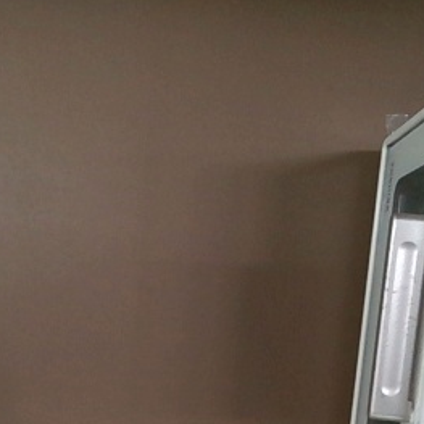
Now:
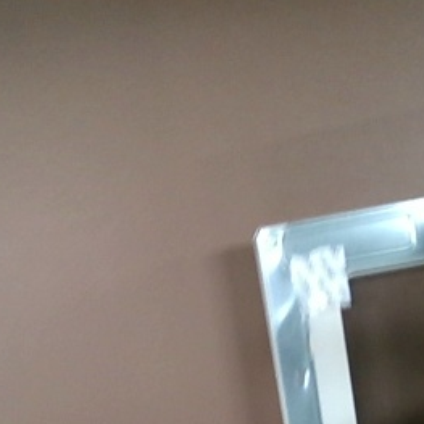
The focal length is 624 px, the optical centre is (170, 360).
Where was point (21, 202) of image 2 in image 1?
[62, 82]
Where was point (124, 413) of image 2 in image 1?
[94, 240]
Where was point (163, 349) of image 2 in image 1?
[130, 203]
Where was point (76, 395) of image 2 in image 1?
[65, 220]
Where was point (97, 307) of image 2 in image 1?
[94, 164]
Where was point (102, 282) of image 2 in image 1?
[101, 149]
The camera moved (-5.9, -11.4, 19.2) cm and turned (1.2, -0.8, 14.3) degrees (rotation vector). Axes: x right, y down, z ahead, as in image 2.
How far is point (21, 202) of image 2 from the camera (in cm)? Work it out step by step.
In image 1: (62, 82)
Lens distortion: small
Corrected for the turn = (62, 82) rotated by (-1.2, 0.8, -14.3) degrees = (9, 132)
Disparity in y = 132 - 202 = -70 px
Pixels from centre = 132 - 360 = -228 px
Depth = (focal length * move down - pixels from centre * move ahead) / disparity = (624 * (-11.4) - (-228) * 19.2) / (-70) = (-7113.6 - (-4377.6)) / (-70) = -2736 / (-70) = 39.1 cm
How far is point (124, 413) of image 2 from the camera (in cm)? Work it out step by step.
In image 1: (94, 240)
Lens distortion: small
Corrected for the turn = (94, 240) rotated by (-1.2, 0.8, -14.3) degrees = (77, 275)
Disparity in y = 275 - 413 = -138 px
Pixels from centre = 275 - 360 = -85 px
Depth = (focal length * move down - pixels from centre * move ahead) / disparity = (624 * (-11.4) - (-85) * 19.2) / (-138) = (-7113.6 - (-1632)) / (-138) = -5481.6 / (-138) = 39.7 cm
